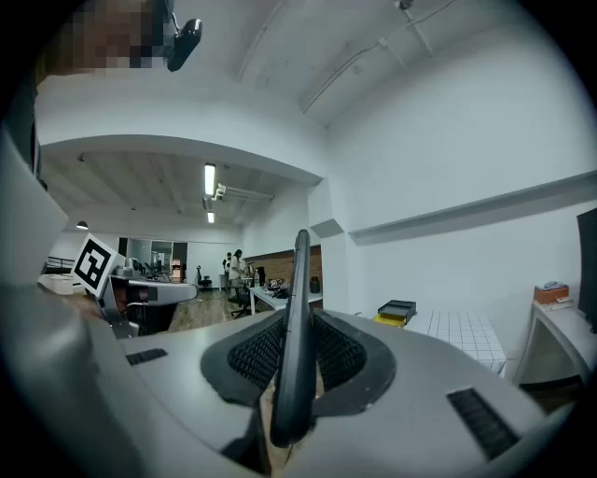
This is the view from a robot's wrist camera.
<question>The point at [267, 266] is it farther from camera than the point at [310, 168]?</question>
<answer>yep</answer>
<question>The point at [270, 278] or the point at [398, 281]: which one is farther away from the camera?</question>
<answer>The point at [270, 278], I'd say.</answer>
<question>depth from camera for the point at [361, 227]
[metres]</question>
<answer>Maybe 1.33 metres.</answer>
<question>For my depth test, please say which of the point at [182, 263] and the point at [369, 224] is the farther object.</question>
<answer>the point at [182, 263]</answer>
